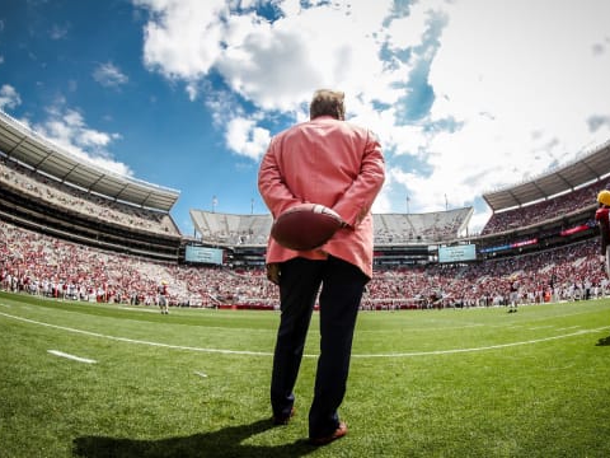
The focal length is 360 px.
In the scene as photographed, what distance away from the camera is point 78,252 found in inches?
1853

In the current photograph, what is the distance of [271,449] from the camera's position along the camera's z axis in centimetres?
196

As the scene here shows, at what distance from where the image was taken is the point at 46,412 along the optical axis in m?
2.34

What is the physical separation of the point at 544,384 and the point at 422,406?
112 cm

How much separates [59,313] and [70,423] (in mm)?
10590

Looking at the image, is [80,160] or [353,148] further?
[80,160]

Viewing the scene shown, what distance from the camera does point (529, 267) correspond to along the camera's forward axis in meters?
48.0

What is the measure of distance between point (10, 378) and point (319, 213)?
2.81 m

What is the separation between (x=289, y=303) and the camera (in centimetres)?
239

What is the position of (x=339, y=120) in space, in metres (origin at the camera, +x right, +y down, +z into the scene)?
(0.28, -0.84, 2.71)

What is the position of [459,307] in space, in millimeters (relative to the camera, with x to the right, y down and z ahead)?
(18406, 9246, 40810)

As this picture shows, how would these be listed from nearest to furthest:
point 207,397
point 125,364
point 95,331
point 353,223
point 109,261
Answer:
1. point 353,223
2. point 207,397
3. point 125,364
4. point 95,331
5. point 109,261

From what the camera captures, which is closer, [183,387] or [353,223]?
[353,223]

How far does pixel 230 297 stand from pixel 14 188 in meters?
29.6

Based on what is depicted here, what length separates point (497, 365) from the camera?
373 cm

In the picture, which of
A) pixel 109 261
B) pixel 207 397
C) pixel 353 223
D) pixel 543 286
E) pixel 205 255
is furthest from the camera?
pixel 205 255

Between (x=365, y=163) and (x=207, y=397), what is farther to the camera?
(x=207, y=397)

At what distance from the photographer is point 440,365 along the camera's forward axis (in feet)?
13.2

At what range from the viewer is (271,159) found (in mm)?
2675

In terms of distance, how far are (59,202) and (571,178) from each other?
7113 cm

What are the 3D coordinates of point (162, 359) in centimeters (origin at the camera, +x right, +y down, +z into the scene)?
(-171, 158, 446)

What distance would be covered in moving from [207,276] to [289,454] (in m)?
61.3

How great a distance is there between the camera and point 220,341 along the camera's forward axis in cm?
714
